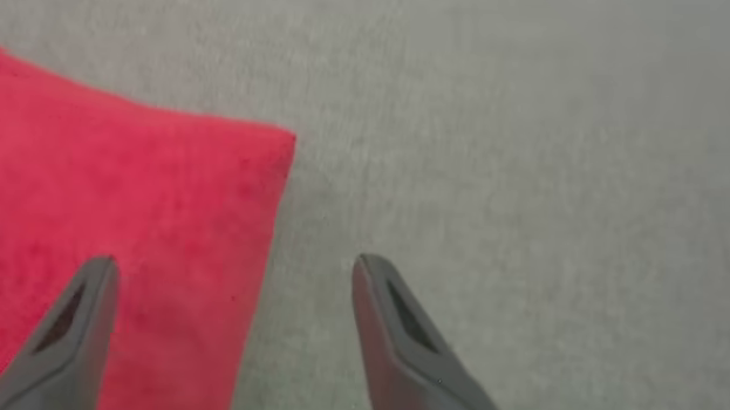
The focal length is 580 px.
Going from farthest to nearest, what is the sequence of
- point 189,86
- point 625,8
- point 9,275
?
point 625,8 → point 189,86 → point 9,275

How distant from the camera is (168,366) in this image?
139 mm

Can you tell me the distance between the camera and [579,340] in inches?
7.98

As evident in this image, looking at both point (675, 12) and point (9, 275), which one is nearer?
point (9, 275)

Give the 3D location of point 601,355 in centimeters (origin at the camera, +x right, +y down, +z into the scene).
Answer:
(7.1, 4.6, 20.3)

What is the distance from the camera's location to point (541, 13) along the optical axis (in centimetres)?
26.7

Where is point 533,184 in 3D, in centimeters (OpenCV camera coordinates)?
(5.7, -0.8, 22.2)

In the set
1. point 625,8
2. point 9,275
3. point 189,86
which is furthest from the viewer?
point 625,8

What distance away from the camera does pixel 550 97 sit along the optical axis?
245mm

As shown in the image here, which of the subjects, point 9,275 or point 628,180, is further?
point 628,180

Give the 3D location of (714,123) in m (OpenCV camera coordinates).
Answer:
(0.136, -0.033, 0.266)

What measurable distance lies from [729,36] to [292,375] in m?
0.259

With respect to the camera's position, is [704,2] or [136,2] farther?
[704,2]

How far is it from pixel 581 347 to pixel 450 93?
96 millimetres

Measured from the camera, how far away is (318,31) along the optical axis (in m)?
0.223

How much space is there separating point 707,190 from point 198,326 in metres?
0.198

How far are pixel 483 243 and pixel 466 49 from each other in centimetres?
8.3

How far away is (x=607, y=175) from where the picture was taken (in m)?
0.235

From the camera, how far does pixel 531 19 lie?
26.4cm

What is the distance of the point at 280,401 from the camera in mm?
166

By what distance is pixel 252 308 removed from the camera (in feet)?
0.517

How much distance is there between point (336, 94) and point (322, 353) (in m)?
0.092

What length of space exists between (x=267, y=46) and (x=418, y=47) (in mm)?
61
